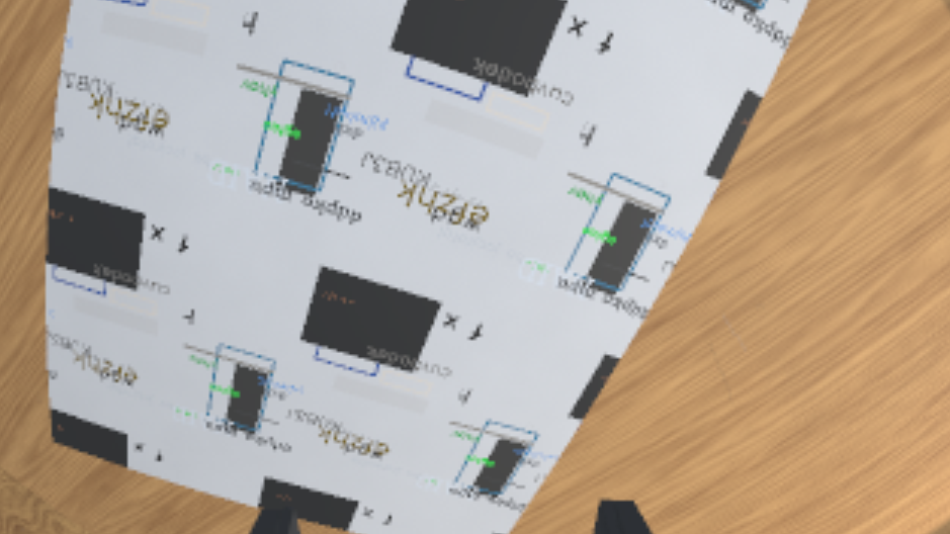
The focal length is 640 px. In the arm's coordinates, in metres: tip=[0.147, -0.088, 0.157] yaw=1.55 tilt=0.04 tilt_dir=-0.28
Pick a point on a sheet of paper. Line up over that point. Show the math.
Sheet of paper: at (396, 119)
Spot straight below the gripper: (444, 283)
Error right in the image ≈ -0.012 m
Error up in the image ≈ 0.055 m
Image right, in the arm's axes = (cos(yaw), sin(yaw)) = (cos(1.55), sin(1.55)) = (0.021, 1.000)
Image up, in the arm's axes = (-sin(yaw), cos(yaw)) = (-1.000, 0.021)
Move = error right × image right + error up × image up = -0.012 × (0.021, 1.000) + 0.055 × (-1.000, 0.021) = (-0.055, -0.011) m
Goal = tip + move = (0.147, -0.088) + (-0.055, -0.011) = (0.092, -0.099) m
Distance to move = √((-0.055)² + (-0.011)²) = 0.056 m
Lined up to begin with (within 0.02 m)? 0.056 ≥ 0.02, so no
